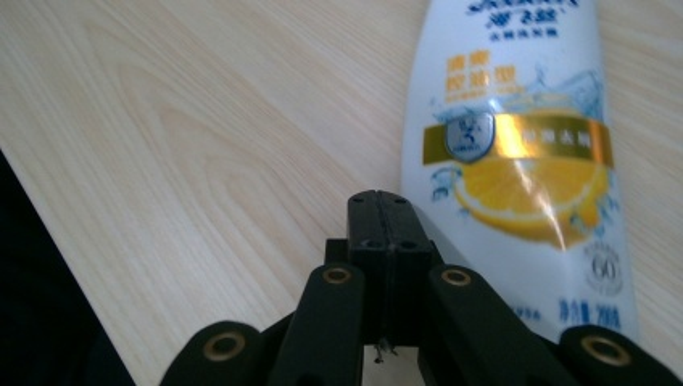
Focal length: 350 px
shallower of point (100, 44) and the bottle seen at (516, 121) ... the bottle seen at (516, 121)
point (105, 299) / the bottle seen at (516, 121) distance ... 160 millimeters
point (105, 299) range from camera ... 134 millimeters
Distance (point (464, 26), point (123, 296)) ... 160 millimeters
camera depth of point (123, 296) ... 134 millimeters
distance between point (105, 232) and point (100, 44) ... 108 millimeters
point (279, 148) distance from point (208, 259) ... 52 millimeters
